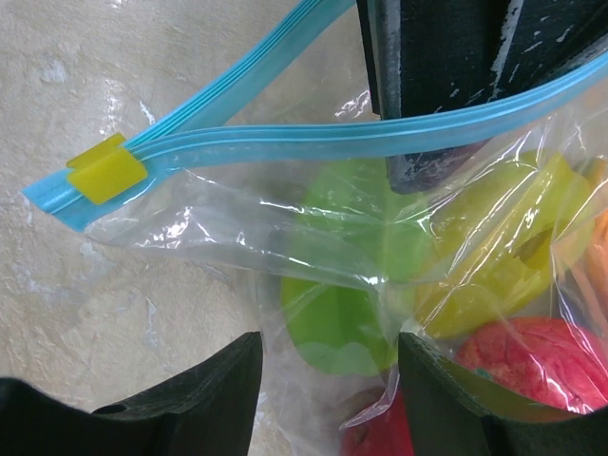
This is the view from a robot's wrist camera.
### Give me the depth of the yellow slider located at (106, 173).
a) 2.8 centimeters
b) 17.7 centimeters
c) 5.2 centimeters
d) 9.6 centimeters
d

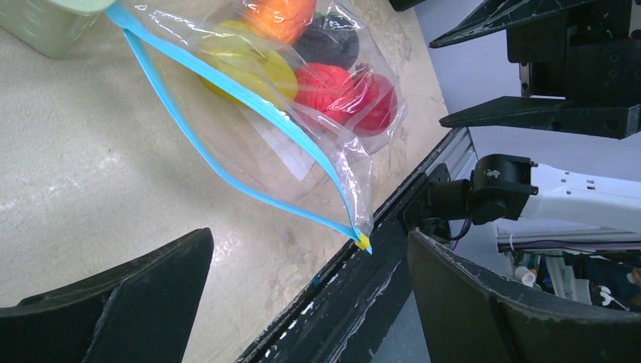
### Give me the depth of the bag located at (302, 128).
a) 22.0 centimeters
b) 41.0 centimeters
a

